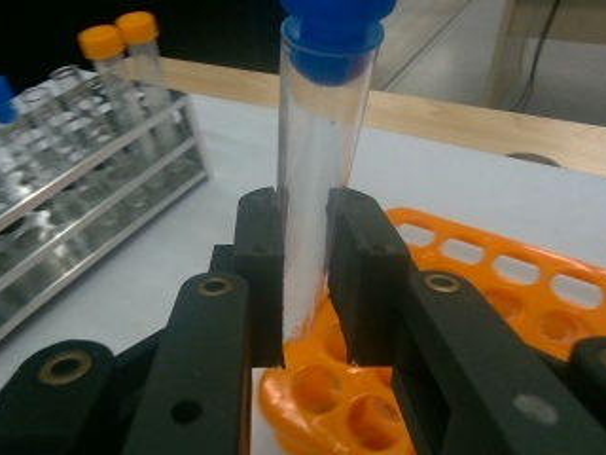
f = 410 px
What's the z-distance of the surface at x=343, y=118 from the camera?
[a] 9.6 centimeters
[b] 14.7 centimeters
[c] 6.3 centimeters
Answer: [c] 6.3 centimeters
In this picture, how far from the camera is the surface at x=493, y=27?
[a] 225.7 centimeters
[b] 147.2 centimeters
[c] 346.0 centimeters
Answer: [a] 225.7 centimeters
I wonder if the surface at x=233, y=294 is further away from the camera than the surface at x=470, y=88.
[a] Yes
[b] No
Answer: [b] No
